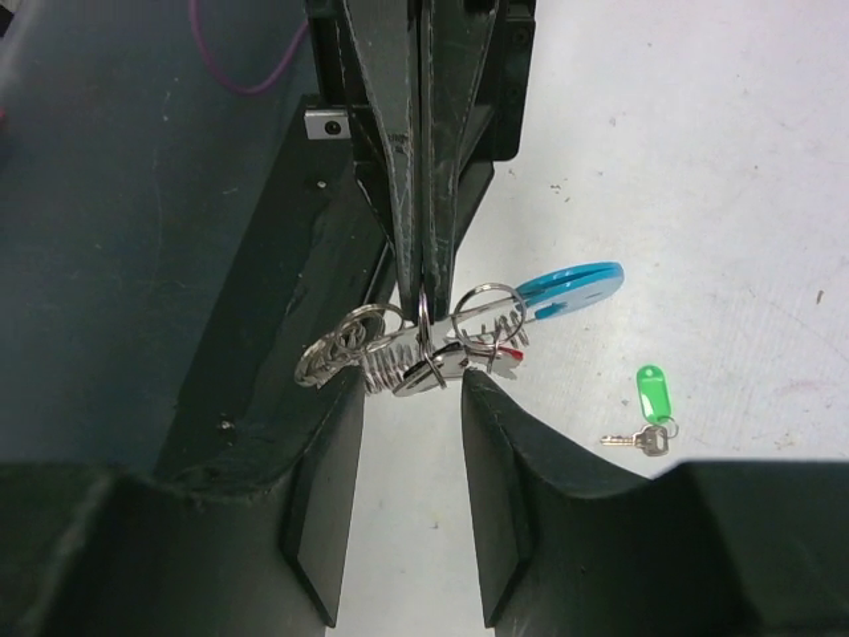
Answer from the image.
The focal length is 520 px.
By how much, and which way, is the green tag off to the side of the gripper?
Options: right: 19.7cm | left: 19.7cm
right: 19.7cm
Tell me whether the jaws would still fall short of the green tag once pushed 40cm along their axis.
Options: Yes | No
No
